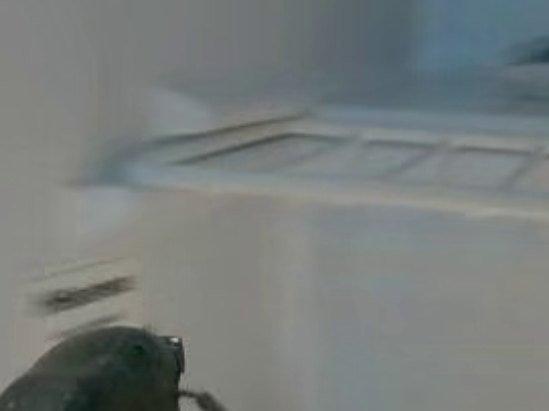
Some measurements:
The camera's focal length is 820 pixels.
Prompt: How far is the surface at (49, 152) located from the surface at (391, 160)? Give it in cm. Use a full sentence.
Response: The actual distance between the surface at (49, 152) and the surface at (391, 160) is close to 10 cm.

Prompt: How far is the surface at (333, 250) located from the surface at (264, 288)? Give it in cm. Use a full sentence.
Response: The actual distance between the surface at (333, 250) and the surface at (264, 288) is close to 3 cm.

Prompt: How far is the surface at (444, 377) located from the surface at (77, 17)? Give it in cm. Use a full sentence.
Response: The actual distance between the surface at (444, 377) and the surface at (77, 17) is close to 19 cm.

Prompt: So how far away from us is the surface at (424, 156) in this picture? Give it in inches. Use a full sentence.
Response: Looking through the camera, the surface at (424, 156) is about 10 in away.

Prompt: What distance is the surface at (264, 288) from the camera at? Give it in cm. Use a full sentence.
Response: From where the picture was taken, the surface at (264, 288) is about 31 cm away.

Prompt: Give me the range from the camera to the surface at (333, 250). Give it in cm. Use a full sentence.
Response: In camera coordinates, the surface at (333, 250) has a depth of 32 cm.

